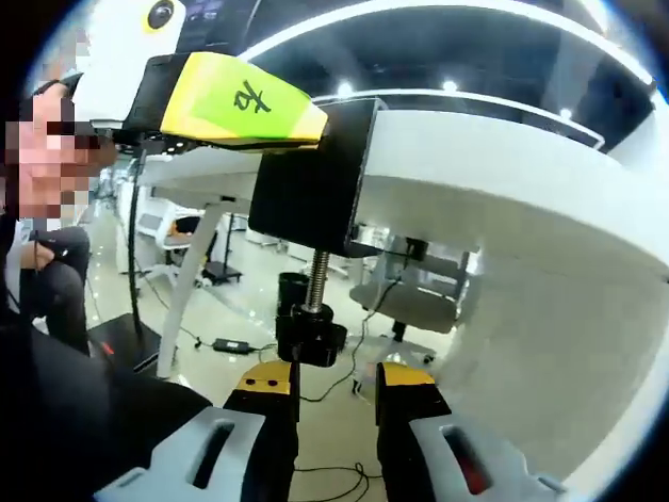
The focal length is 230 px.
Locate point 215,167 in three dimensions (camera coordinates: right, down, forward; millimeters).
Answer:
(-74, -51, 119)

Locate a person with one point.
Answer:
(45, 347)

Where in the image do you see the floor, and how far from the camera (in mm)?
(231, 371), 813 mm

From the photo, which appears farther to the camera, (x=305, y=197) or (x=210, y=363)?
(x=210, y=363)

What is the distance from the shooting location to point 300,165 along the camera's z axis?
7.8 centimetres

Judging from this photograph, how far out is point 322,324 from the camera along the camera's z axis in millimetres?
103

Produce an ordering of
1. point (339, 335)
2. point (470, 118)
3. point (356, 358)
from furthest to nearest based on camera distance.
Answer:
point (356, 358) → point (339, 335) → point (470, 118)

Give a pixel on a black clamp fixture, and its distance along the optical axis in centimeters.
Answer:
(311, 188), 7.6 centimeters

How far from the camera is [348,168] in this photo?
6.9 centimetres

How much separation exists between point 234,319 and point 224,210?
916 millimetres

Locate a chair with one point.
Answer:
[407,300]

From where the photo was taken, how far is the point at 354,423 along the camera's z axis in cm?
66.5

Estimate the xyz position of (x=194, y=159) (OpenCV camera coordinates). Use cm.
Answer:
(-11.0, -7.1, 14.1)

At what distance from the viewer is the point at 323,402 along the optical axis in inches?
30.11

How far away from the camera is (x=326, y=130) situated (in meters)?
0.072

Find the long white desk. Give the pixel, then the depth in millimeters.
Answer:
(503, 177), 46 millimeters

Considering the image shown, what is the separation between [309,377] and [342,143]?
1.045 m

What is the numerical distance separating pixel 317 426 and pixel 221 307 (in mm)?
1074

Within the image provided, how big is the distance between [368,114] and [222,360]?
1108 millimetres

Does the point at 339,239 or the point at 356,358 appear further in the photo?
the point at 356,358

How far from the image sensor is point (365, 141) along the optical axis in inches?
2.57

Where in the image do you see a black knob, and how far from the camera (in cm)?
(309, 337), 10.0 cm

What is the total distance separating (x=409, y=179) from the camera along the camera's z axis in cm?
6.1
